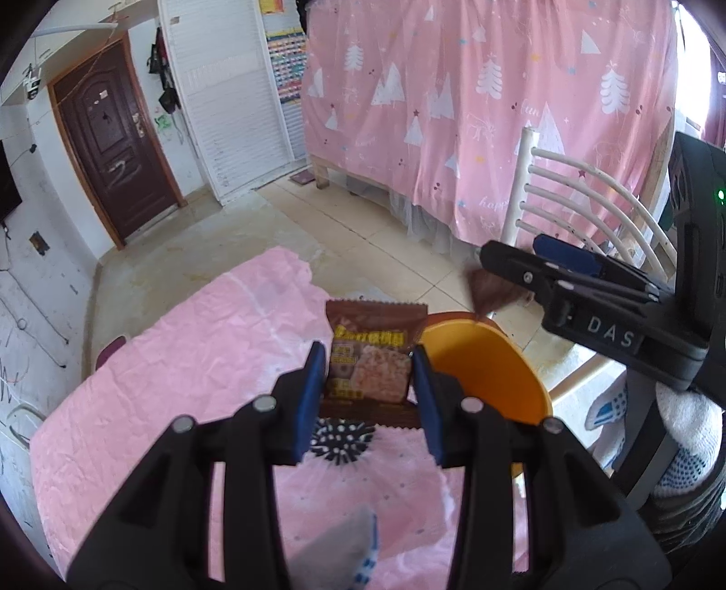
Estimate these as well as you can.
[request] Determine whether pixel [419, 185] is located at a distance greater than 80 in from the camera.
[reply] No.
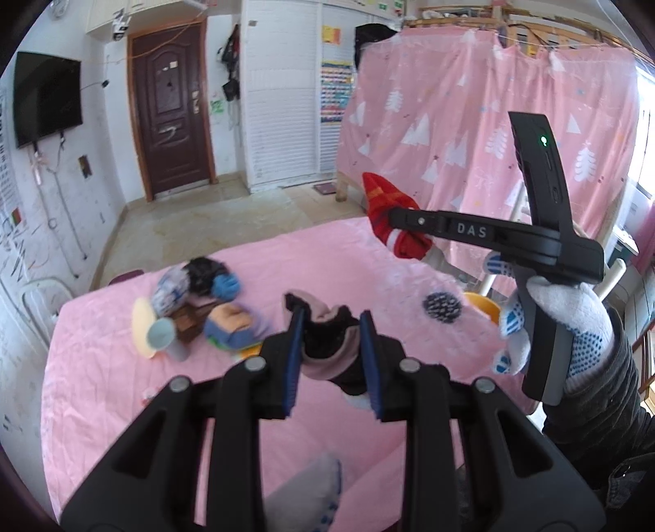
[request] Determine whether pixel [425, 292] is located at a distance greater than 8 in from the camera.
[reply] Yes.
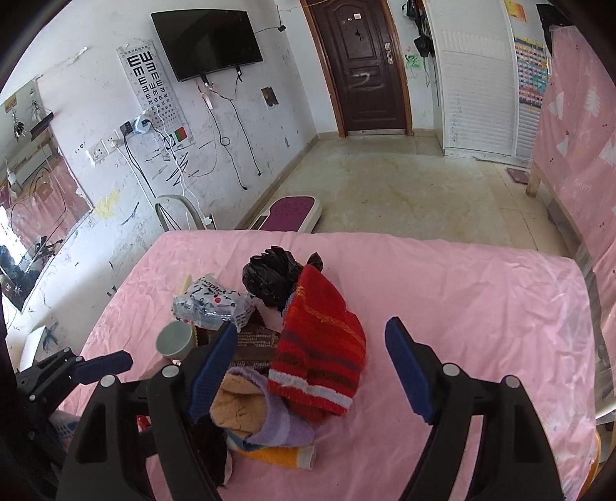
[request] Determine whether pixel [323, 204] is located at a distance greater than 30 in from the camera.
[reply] Yes.
